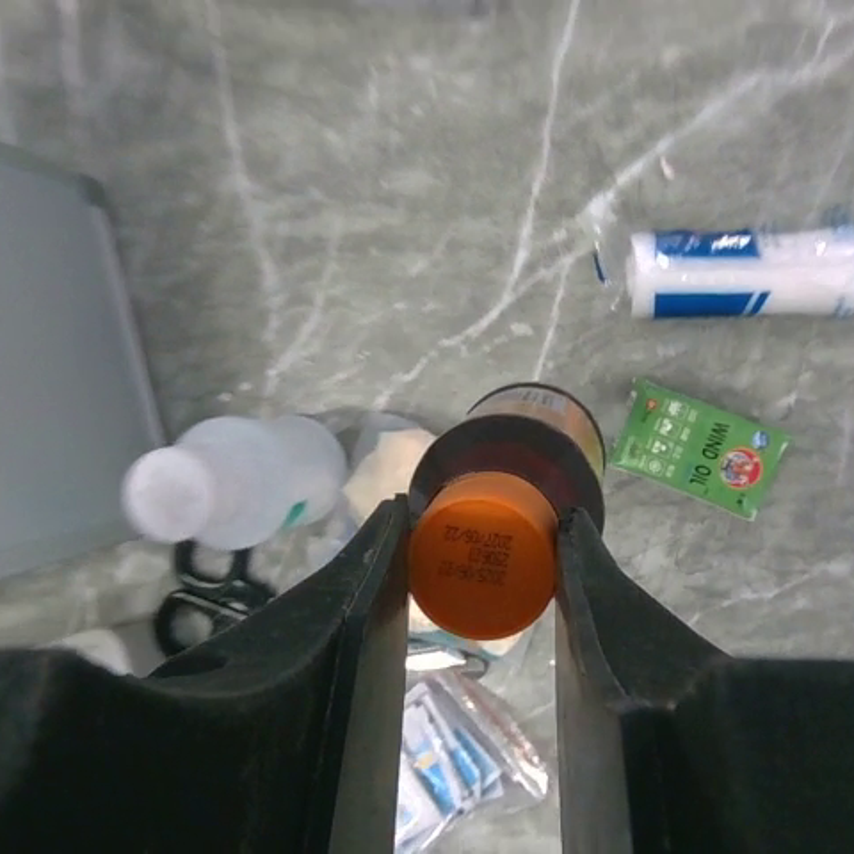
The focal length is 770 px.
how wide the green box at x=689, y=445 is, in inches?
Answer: It's about 1.3 in across.
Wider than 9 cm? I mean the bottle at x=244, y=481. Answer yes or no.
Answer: no
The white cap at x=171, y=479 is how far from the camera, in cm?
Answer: 23.1 cm from the camera.
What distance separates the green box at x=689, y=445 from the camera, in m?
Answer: Around 0.286 m.
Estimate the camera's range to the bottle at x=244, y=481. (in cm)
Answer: Depth: 24.5 cm.
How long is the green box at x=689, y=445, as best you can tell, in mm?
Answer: I'd say 57 mm.
